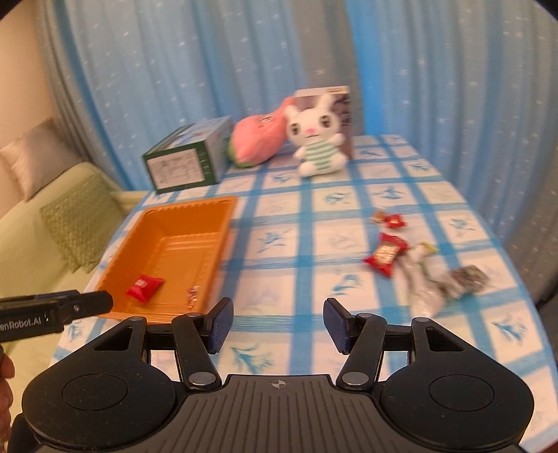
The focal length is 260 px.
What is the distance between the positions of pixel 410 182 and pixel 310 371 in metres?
0.453

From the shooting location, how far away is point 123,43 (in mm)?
755

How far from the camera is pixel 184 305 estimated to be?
0.380 m

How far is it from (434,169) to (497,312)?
0.404 m

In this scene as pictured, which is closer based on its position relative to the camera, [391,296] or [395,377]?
[395,377]

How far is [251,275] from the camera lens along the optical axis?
1.341 feet

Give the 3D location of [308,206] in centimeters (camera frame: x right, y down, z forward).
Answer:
(6.2, -7.0, 51.6)

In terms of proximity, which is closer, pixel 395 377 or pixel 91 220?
pixel 395 377

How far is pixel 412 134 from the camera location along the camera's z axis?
2.406 ft

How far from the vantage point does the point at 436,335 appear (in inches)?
2.89

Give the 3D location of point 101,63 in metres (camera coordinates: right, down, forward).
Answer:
(-0.879, -0.887, 0.843)

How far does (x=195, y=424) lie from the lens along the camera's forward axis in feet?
0.136

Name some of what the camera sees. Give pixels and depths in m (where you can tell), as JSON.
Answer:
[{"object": "orange tray", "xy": [223, 223]}, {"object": "small carton", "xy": [344, 115], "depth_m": 0.572}, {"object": "green box", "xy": [187, 160], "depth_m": 0.626}, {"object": "red packet", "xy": [385, 254], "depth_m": 0.353}, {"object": "pink plush", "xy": [256, 139], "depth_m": 0.638}, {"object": "small red candy", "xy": [392, 220], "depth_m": 0.419}]

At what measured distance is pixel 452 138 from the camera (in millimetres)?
666

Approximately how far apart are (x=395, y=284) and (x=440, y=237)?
140 millimetres

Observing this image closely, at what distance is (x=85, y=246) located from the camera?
40.32 inches

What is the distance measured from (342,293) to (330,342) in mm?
76

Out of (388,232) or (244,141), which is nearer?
(388,232)
